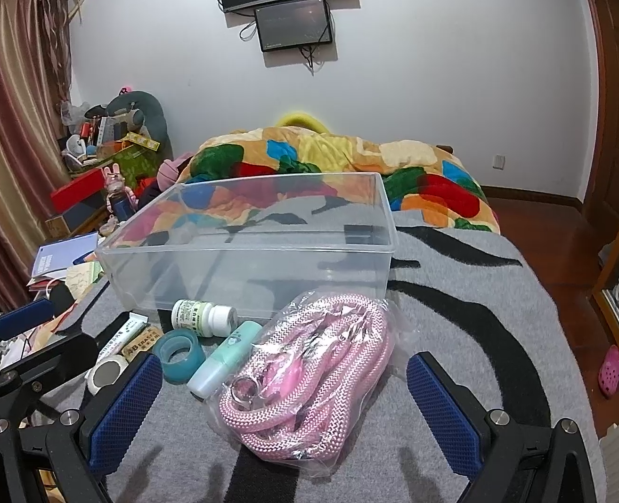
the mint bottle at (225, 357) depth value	18.5 cm
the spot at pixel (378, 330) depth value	16.9 cm
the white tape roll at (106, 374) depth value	16.5 cm
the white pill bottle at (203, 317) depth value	20.7 cm
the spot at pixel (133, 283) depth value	23.3 cm
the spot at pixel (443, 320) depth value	21.2 cm
